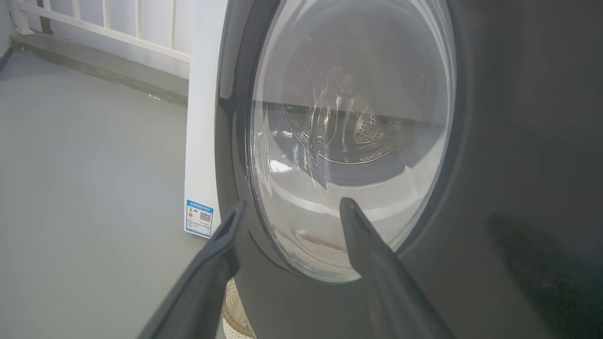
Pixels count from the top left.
depth at the blue label located at (x=200, y=217) (cm) ... 55.7
distance from camera to the white railing located at (x=108, y=23) (cm) ... 109.3
lens-to-point (x=47, y=36) distance (cm) ... 118.2
point (x=103, y=152) vs point (x=170, y=57) farther ... point (x=170, y=57)
range to point (x=87, y=97) (cm) ... 101.6
